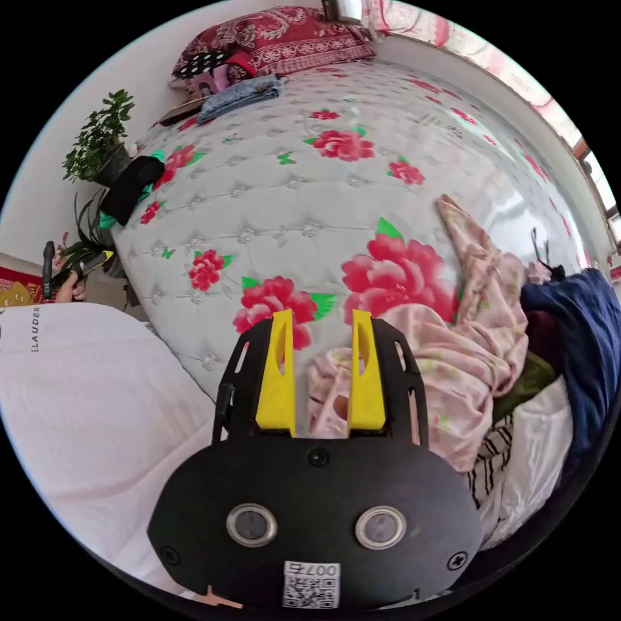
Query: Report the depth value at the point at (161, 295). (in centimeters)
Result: I'd estimate 30 centimeters.
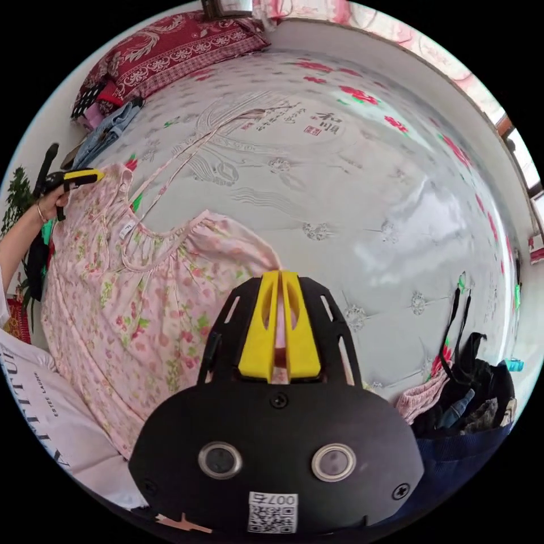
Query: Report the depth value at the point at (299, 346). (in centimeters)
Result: I'd estimate 7 centimeters.
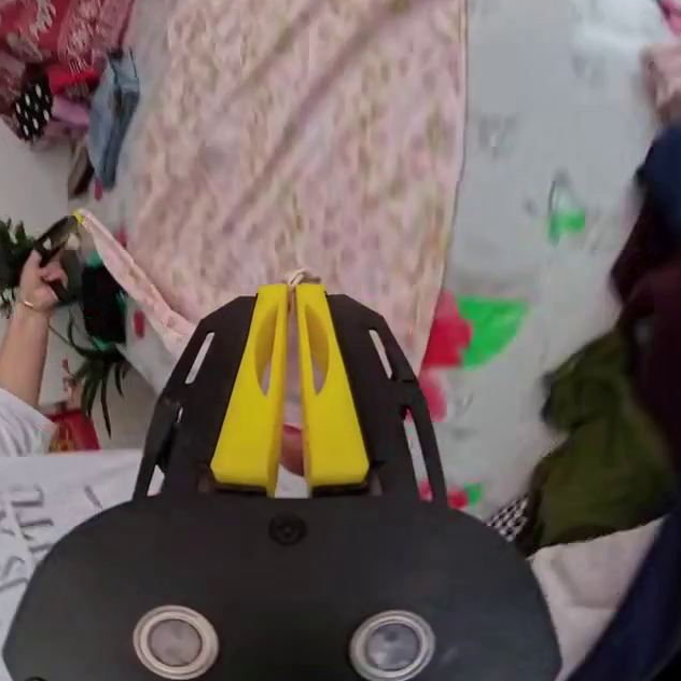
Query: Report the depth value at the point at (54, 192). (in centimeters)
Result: I'd estimate 90 centimeters.
